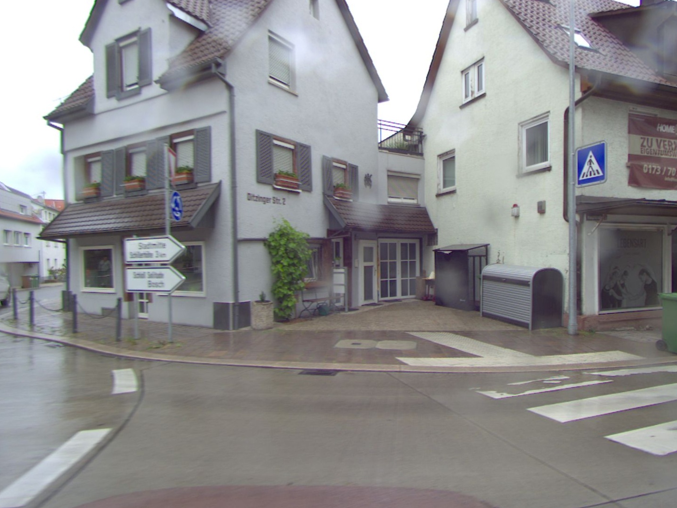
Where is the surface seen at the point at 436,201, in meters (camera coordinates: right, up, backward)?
(3.41, 1.77, -15.92)

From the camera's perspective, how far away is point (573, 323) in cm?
979

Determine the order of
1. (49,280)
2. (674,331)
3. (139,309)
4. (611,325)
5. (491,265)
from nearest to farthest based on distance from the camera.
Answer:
(674,331), (611,325), (491,265), (139,309), (49,280)

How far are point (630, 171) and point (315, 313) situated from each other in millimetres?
8690

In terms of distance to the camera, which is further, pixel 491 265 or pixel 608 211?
pixel 491 265

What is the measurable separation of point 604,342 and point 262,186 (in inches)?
327

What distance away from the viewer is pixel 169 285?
9.13m

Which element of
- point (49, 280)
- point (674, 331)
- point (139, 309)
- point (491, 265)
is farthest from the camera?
point (49, 280)

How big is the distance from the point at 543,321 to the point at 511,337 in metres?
1.36

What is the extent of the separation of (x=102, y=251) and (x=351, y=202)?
723 cm

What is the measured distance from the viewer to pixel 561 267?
1049 centimetres

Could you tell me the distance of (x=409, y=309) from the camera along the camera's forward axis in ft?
44.6

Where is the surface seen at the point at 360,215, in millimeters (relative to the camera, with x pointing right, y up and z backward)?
(687, 1121, -14185)

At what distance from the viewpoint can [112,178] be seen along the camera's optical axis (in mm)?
13090

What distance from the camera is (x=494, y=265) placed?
12.0 m

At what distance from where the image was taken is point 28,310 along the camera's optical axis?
12041 millimetres

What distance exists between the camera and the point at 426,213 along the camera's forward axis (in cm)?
1662

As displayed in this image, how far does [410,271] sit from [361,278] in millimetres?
3117

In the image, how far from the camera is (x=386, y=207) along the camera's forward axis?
635 inches

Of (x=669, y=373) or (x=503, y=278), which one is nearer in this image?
(x=669, y=373)

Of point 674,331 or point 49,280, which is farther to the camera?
point 49,280

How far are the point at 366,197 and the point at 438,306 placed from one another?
14.0 feet

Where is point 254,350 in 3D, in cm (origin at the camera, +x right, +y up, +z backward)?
(-186, -206, -1047)
